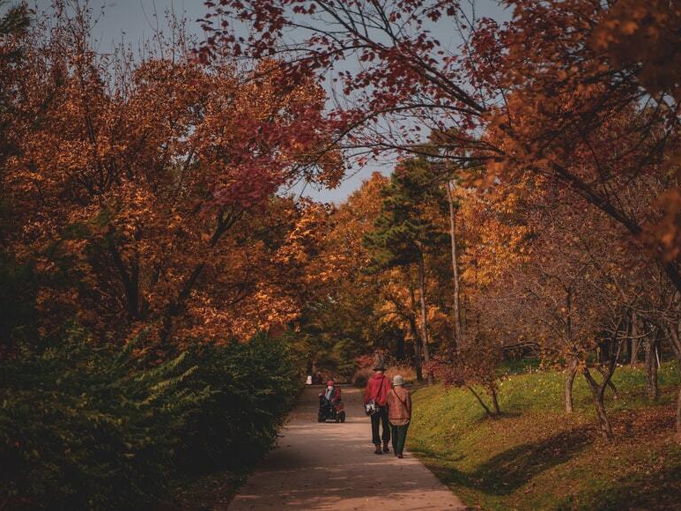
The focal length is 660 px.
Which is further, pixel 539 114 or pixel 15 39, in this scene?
pixel 15 39

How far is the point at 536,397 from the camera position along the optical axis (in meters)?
18.8

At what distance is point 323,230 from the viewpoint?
13.8 metres

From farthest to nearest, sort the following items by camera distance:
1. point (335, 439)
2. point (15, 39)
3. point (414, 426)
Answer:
point (414, 426), point (335, 439), point (15, 39)

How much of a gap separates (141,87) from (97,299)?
14.0 ft

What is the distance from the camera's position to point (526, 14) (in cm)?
553

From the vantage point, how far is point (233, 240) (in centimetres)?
1384

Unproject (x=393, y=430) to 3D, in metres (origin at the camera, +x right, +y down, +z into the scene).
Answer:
(1.08, 3.57, 13.43)

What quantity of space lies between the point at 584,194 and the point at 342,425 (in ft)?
57.9

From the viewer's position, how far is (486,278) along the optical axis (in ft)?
90.0

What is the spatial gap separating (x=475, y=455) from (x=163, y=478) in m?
9.38

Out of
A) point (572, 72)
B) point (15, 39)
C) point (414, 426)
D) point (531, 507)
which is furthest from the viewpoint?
point (414, 426)

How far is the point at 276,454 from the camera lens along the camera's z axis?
14.3 m

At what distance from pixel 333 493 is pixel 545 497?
3.04 meters

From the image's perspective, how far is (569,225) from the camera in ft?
39.0

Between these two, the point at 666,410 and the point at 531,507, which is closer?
the point at 531,507

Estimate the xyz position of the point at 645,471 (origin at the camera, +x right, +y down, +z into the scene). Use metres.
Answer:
(4.22, 2.99, 9.09)

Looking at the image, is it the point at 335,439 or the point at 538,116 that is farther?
the point at 335,439

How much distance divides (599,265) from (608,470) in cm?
343

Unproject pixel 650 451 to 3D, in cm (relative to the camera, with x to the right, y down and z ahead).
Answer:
(474, 300, 1004)

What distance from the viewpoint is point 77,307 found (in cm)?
965

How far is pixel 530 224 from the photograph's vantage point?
14.0 metres

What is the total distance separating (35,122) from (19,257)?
138 cm
